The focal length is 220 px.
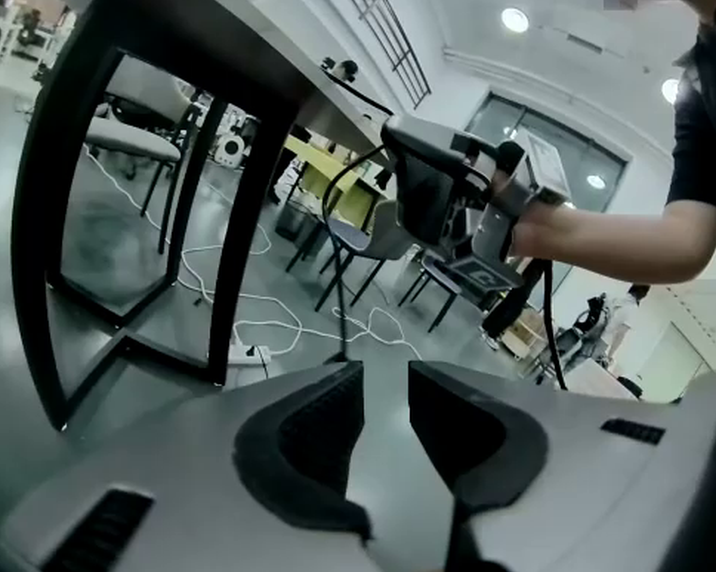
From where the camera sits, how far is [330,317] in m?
1.252

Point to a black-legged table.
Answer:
(133, 160)

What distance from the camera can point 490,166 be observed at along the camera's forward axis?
16.1 centimetres

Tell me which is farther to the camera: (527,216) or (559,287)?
(559,287)

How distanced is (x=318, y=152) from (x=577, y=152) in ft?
16.953

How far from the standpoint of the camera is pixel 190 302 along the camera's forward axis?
774mm

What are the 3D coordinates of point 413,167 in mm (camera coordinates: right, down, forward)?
(53, -118, 199)

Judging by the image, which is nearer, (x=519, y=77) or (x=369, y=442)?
(x=369, y=442)

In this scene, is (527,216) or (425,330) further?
(425,330)

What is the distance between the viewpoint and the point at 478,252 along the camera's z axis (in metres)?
0.163

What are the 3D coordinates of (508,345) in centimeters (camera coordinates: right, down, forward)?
(222.1, 95.6, 292.8)

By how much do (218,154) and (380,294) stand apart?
8.263 ft

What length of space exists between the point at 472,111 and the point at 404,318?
485.3 cm

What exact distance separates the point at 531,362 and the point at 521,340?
1.265 feet

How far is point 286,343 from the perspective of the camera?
90.9 centimetres

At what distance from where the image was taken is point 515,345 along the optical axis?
2.873 m

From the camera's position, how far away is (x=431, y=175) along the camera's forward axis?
195mm

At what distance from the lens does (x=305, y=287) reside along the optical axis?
136.2 centimetres
